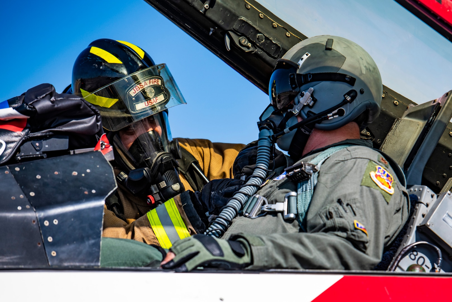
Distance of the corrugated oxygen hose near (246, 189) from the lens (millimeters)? About 1520 millimeters from the camera.
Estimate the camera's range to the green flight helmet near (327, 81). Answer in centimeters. I'd estimate 149.4 centimeters.
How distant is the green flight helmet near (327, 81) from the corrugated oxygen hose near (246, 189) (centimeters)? I get 35.4 centimeters.
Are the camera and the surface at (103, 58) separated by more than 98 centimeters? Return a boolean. True
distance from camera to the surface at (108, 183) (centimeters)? Roughly 112.4 centimeters.
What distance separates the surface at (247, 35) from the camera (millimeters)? Estimated at 1778 millimeters.
